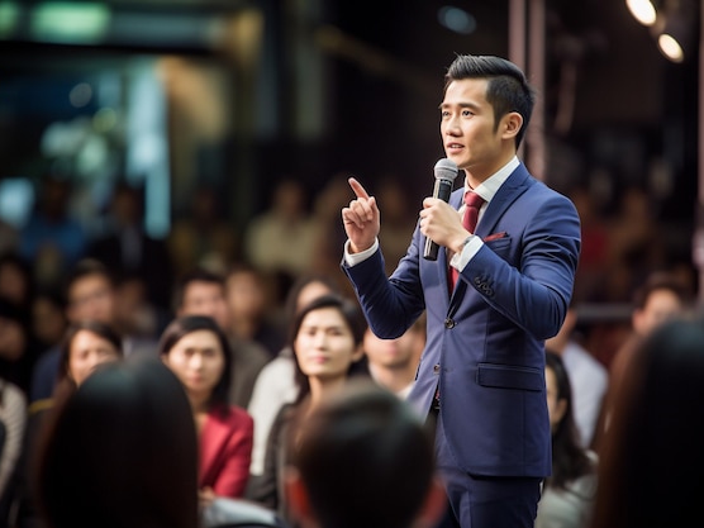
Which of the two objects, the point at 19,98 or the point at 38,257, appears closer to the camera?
the point at 38,257

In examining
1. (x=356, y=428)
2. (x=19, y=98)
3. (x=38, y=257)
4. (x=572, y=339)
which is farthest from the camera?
(x=19, y=98)

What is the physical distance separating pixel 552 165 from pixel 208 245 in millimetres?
5279

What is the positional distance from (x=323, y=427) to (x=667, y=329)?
514 millimetres

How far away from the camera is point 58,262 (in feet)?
58.9

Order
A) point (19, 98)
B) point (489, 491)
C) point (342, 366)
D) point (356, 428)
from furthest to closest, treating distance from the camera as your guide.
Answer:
point (19, 98), point (342, 366), point (489, 491), point (356, 428)

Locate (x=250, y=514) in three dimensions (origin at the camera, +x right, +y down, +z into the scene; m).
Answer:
(-0.22, 0.53, 5.90)

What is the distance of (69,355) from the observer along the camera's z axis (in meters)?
10.9

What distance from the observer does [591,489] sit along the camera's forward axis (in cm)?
948

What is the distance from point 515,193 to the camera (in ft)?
21.5

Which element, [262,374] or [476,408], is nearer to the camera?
[476,408]

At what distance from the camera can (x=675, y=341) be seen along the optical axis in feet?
12.9

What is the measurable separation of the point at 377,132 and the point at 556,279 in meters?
14.7

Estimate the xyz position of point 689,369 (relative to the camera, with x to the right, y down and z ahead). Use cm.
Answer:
(47, 15, 388)

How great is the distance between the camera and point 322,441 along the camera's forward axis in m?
3.93

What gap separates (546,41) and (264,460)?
425cm

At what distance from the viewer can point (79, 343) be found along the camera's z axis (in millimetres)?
10834

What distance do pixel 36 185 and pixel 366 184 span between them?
292cm

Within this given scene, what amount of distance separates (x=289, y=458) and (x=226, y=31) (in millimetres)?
11270

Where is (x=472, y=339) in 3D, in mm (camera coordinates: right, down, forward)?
(281, 177, 6428)

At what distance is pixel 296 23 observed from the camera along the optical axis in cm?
2097

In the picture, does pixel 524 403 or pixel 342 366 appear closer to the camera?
pixel 524 403

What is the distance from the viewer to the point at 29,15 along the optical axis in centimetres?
1951
